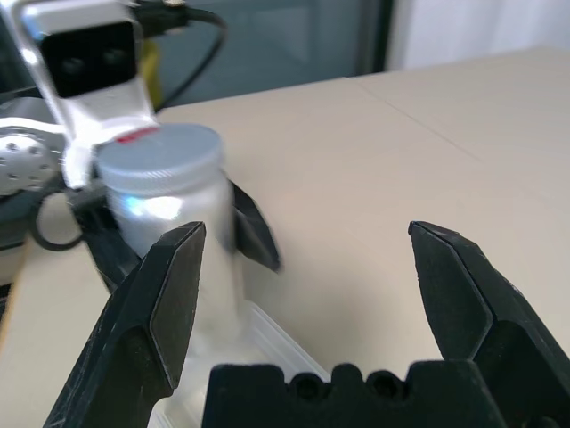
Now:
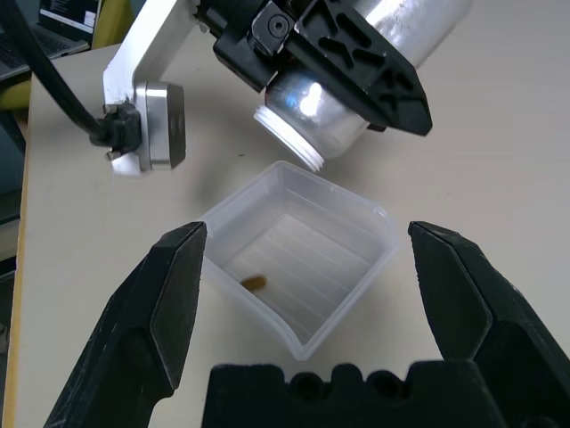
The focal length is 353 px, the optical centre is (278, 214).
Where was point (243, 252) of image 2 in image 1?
[201, 390]
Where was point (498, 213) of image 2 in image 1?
hidden
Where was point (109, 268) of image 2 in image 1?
hidden
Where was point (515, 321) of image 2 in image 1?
on the gripper
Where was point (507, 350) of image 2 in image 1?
on the gripper
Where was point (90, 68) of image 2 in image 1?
hidden
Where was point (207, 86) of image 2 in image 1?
hidden
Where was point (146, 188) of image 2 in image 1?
hidden
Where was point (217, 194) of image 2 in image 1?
hidden
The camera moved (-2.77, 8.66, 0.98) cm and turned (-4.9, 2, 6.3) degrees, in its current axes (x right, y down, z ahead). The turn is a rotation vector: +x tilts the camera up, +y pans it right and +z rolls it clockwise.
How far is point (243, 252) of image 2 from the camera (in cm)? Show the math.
In image 1: (201, 390)
Lens distortion: small
Without the rotation = (201, 390) rotated by (4.9, -2, -6.3) degrees = (209, 363)
Shift in y = 363 - 252 = 111 px
Pixels from centre = 363 - 214 = 149 px
Depth = (focal length × move down - pixels from centre × move ahead) / shift = (353 × 8.66 - 149 × 0.98) / 111 = (3056.98 - 146.02) / 111 = 2910.96 / 111 = 26.2 cm
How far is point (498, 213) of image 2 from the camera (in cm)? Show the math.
In image 1: hidden, so can't triangulate
Estimated depth ≈ 26.3 cm
